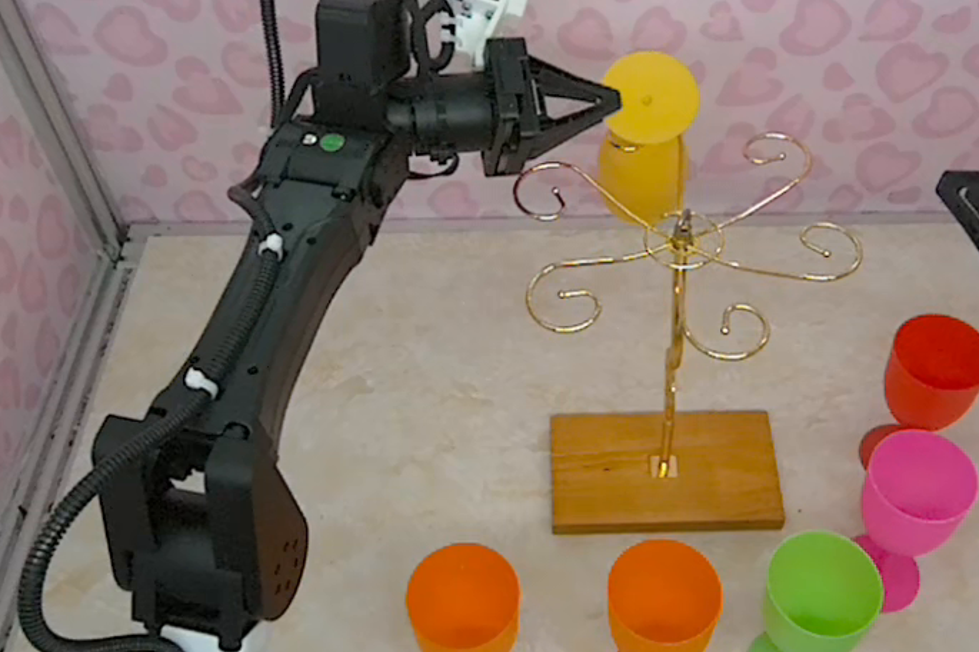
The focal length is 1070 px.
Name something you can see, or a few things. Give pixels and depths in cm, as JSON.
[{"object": "red wine glass", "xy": [935, 368], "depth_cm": 91.6}, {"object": "pink wine glass", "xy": [916, 495], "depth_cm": 82.0}, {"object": "green wine glass", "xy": [822, 599], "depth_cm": 82.3}]
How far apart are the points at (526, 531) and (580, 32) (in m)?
0.49
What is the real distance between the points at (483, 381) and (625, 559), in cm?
34.9
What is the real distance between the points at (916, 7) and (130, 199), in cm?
88.9
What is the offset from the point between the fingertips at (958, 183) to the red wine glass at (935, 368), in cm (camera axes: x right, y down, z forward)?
7.5, 12.6, 25.6
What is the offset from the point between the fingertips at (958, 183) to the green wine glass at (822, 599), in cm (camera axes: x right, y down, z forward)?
-4.4, 30.0, 16.3
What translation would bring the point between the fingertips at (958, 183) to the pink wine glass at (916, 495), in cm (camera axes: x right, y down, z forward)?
2.7, 21.9, 16.1
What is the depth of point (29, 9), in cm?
104.0
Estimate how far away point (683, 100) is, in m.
0.80
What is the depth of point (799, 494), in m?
1.00
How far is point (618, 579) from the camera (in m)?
0.78
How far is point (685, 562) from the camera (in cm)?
78.5
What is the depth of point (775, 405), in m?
1.07
